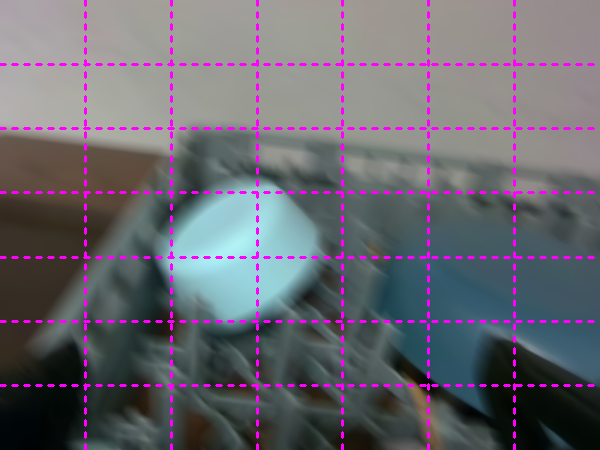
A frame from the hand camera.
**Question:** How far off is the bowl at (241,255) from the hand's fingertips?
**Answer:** 14.8 centimeters

